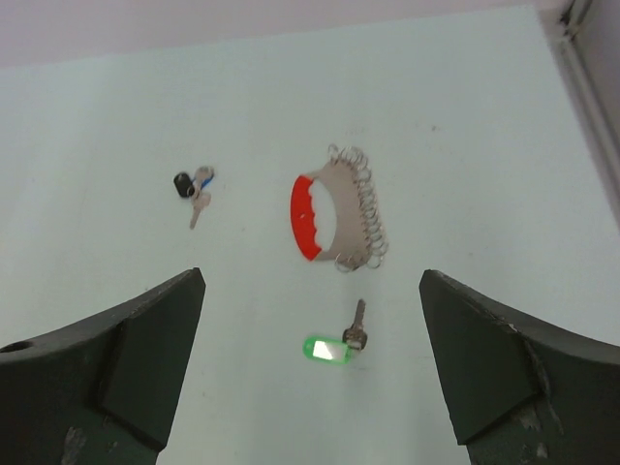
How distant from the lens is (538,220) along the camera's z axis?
1.348 feet

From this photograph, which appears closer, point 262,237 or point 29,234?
point 262,237

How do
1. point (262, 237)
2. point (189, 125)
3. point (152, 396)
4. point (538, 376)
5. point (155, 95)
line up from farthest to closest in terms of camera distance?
point (155, 95) > point (189, 125) > point (262, 237) > point (152, 396) > point (538, 376)

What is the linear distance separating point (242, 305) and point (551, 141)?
0.414 meters

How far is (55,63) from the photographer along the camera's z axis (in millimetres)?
684

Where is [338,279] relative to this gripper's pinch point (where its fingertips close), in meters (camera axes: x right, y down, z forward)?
(0.028, 0.032, 0.265)

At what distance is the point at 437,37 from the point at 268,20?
0.269 m

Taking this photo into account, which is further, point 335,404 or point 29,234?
point 29,234

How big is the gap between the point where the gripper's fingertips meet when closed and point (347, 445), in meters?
0.261

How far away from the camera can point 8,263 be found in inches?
19.39

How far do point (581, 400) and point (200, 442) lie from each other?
1.239 ft

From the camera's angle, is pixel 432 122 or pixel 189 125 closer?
pixel 432 122

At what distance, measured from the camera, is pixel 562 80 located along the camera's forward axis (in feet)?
1.624

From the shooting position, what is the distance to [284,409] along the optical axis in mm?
362

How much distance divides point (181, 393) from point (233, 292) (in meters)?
0.116

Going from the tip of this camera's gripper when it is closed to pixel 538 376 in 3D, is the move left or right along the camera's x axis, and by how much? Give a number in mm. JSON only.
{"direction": "right", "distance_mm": 45}

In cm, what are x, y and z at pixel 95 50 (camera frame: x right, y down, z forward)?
(-39.5, -33.2, 67.6)

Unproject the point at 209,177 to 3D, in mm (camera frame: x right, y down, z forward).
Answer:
(-138, -75, 501)

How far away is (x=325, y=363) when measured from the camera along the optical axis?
0.376m

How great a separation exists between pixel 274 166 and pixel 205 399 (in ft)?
0.946

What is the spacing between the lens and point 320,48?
591 millimetres

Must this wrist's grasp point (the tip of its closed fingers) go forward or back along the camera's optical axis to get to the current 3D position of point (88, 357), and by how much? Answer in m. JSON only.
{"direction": "back", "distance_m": 0.075}

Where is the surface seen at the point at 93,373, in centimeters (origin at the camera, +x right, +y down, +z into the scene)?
(-4.5, 2.8, 7.7)

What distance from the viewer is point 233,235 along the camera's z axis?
460 millimetres

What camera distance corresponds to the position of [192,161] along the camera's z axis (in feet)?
1.720

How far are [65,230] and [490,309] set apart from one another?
1.823ft

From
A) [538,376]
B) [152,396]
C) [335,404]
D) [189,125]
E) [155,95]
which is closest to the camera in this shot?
[538,376]
